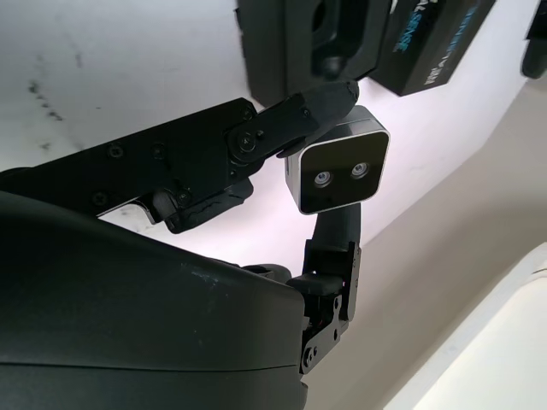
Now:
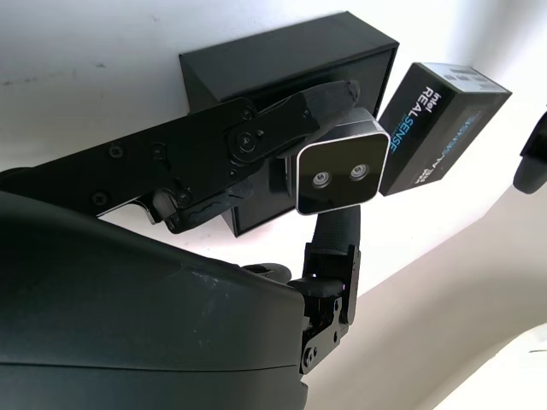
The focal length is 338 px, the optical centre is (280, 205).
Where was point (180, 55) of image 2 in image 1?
out of view
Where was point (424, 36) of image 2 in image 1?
out of view
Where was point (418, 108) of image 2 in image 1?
[424, 2]
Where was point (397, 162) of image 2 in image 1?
[408, 60]
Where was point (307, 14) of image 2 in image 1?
out of view
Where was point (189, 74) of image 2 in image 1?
out of view
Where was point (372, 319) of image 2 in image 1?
[381, 264]
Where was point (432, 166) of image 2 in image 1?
[439, 66]
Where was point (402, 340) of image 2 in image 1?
[412, 281]
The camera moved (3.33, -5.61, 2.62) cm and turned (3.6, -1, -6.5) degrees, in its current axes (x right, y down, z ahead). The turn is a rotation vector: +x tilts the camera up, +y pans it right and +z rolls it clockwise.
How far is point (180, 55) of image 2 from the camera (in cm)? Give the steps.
Match in image 1: out of view, so can't triangulate
Depth ≈ 13.3 cm
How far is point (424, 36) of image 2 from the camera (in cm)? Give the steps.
Match in image 1: out of view, so can't triangulate
Depth ≈ 21.3 cm
